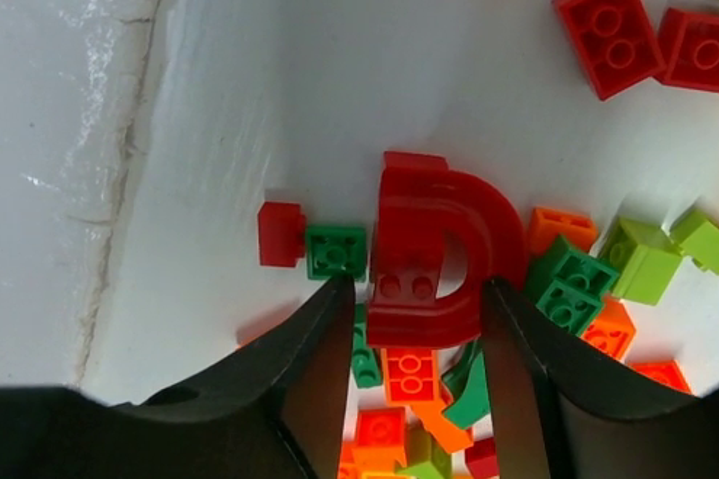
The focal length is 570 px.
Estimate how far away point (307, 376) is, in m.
0.092
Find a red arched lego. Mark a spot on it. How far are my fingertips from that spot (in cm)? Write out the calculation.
Where the fingertips would meet: at (415, 287), depth ≈ 14.9 cm
Red arched lego: at (430, 201), depth ≈ 13.8 cm
Ahead = object depth - fingertip depth = 13.8 - 14.9 = -1.1 cm
Right of the fingertips ≈ 0.4 cm
Down from the fingertips ≈ -2.2 cm
Distance = sqrt(ahead^2 + right^2 + down^2) = sqrt((-1.1)^2 + 0.4^2 + (-2.2)^2) = 2.5 cm
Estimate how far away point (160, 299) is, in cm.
16.6
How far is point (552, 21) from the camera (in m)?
0.130
